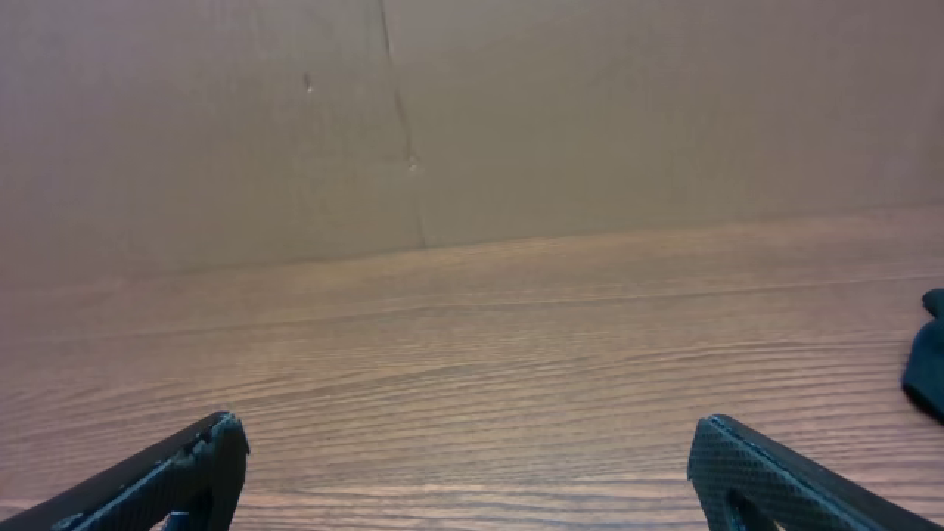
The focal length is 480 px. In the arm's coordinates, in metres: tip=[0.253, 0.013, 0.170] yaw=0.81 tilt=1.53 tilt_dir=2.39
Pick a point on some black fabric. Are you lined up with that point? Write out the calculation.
Black fabric: at (922, 381)
Spot straight below the gripper: below the image
Gap right in the image ~ 0.283 m
Gap up in the image ~ 0.183 m
Image right, in the arm's axes = (cos(yaw), sin(yaw)) = (cos(0.81), sin(0.81)) = (0.689, 0.724)
Image up, in the arm's axes = (-sin(yaw), cos(yaw)) = (-0.724, 0.689)
Move = gap right * image right + gap up * image up = 0.283 * (0.689, 0.724) + 0.183 * (-0.724, 0.689) = (0.062, 0.331) m
New position = tip + move = (0.253, 0.013) + (0.062, 0.331) = (0.315, 0.344) m
Length of the move = sqrt(0.062**2 + 0.331**2) = 0.337 m
Lined up (within 0.02 m)? 0.337 >= 0.02, so no
